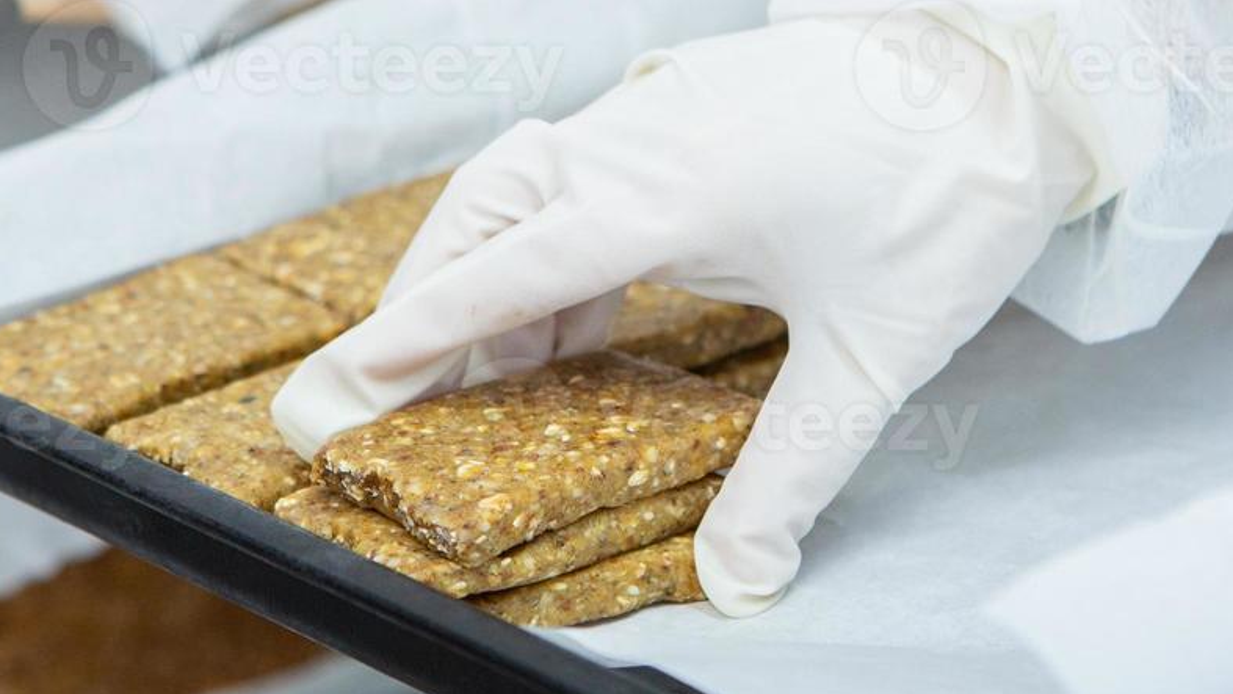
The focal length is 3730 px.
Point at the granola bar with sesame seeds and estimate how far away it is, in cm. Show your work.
Pixel: (538, 450)
Endpoints: (321, 483), (754, 409)
Apparent size = sqrt((754 - 321)^2 + (483 - 409)^2) = 439 px
True size ≈ 8.8 cm
Distance = focal length * true size / apparent size = 3730 * 8.8 / 439 = 74.8 cm
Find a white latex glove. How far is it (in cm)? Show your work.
Pixel: (751, 220)
Endpoints: (282, 392), (1083, 151)
Apparent size = sqrt((1083 - 282)^2 + (392 - 151)^2) = 836 px
True size ≈ 16.7 cm
Distance = focal length * true size / apparent size = 3730 * 16.7 / 836 = 74.5 cm
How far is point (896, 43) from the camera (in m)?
0.762
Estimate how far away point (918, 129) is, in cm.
74.5
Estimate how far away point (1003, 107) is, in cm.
75.3
